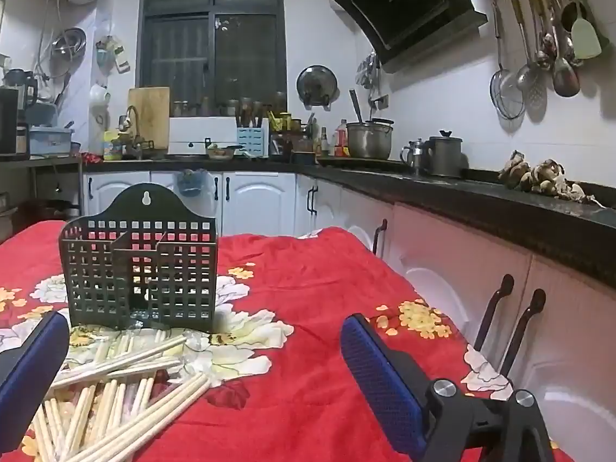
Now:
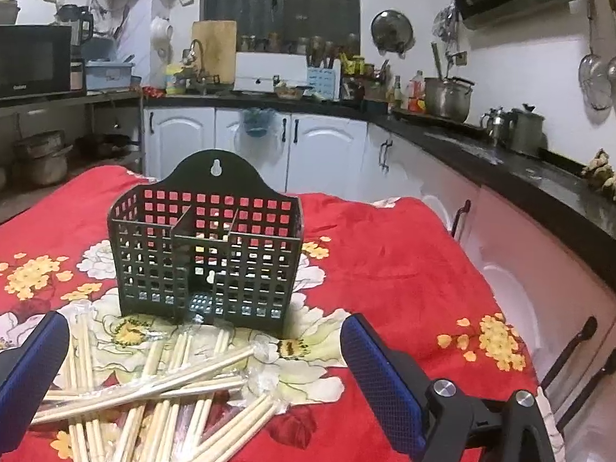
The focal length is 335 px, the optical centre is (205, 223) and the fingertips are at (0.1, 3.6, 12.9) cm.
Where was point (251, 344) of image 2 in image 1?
[185, 336]
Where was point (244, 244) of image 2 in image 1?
[172, 254]
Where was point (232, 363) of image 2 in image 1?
[169, 348]
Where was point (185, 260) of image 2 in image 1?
[124, 270]
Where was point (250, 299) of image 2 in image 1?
[181, 306]
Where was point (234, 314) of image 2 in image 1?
[169, 318]
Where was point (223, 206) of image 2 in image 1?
[154, 231]
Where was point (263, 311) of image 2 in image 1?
[193, 314]
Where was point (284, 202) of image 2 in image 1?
[205, 223]
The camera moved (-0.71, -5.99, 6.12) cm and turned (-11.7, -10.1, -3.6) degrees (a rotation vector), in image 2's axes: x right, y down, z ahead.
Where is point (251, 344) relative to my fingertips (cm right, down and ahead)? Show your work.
In image 1: (185, 336)
Lens distortion: small
With the camera's turn undone = (185, 336) rotated by (11.7, 10.1, 3.6) degrees = (239, 264)
Parallax in y = 264 - 344 = -80 px
Pixels from centre = 264 - 223 = 41 px
Depth = (focal length * move down - pixels from centre * move ahead) / parallax = (335 * (-5.99) - 41 * 6.12) / (-80) = (-2006.65 - 250.92) / (-80) = -2257.57 / (-80) = 28.2 cm
Right of the camera ~ 4.0 cm
Down from the camera ~ 10.7 cm
Offset = (right, down, depth) - fingertips = (4.0, 10.7, 28.2) - (0.1, 3.6, 12.9) = (3.9, 7.1, 15.3) cm
Between the fingers? no
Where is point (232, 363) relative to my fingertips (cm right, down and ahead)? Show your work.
In image 1: (169, 348)
Lens distortion: small
With the camera's turn undone = (169, 348) rotated by (11.7, 10.1, 3.6) degrees = (223, 274)
Parallax in y = 274 - 363 = -89 px
Pixels from centre = 274 - 223 = 51 px
Depth = (focal length * move down - pixels from centre * move ahead) / parallax = (335 * (-5.99) - 51 * 6.12) / (-89) = (-2006.65 - 312.12) / (-89) = -2318.77 / (-89) = 26.1 cm
Right of the camera ~ 2.2 cm
Down from the camera ~ 11.7 cm
Offset = (right, down, depth) - fingertips = (2.2, 11.7, 26.1) - (0.1, 3.6, 12.9) = (2.1, 8.1, 13.2) cm
Between the fingers? no
